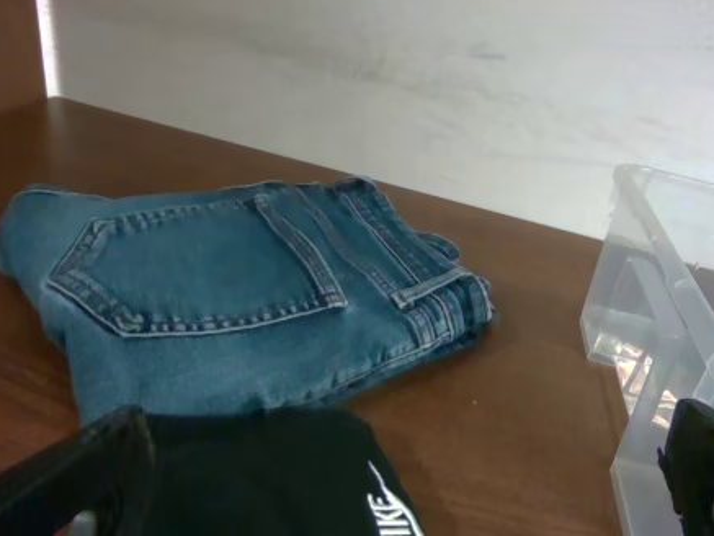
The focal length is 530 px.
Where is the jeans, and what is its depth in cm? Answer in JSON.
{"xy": [244, 299], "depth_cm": 31.2}
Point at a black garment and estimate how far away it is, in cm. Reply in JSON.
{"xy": [285, 473], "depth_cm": 22.7}
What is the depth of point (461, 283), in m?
0.370
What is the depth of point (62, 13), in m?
0.630
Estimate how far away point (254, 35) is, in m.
0.598
